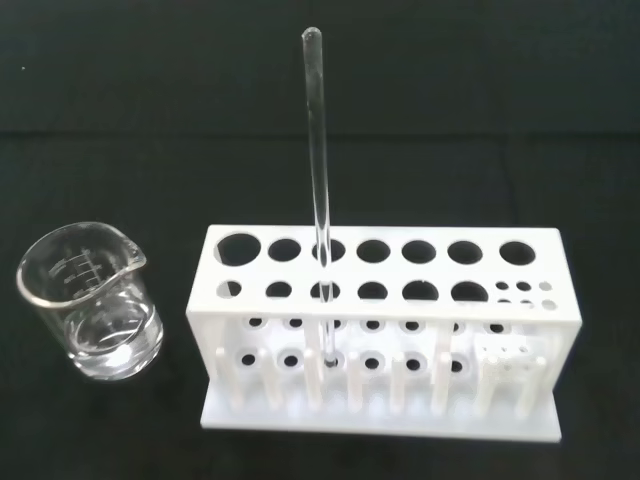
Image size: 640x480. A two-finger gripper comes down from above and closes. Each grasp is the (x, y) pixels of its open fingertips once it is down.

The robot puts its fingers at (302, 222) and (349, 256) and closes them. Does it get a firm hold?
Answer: No

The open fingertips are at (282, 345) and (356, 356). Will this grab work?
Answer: No

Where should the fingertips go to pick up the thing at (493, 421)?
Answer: [[327, 66], [351, 108]]

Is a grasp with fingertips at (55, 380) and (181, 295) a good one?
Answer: No

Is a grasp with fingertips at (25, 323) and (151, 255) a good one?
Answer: Yes

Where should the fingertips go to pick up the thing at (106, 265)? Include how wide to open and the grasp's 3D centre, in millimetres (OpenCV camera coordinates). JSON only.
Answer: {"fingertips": [[22, 323], [155, 256]], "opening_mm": 90, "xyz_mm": [-150, 31, 401]}

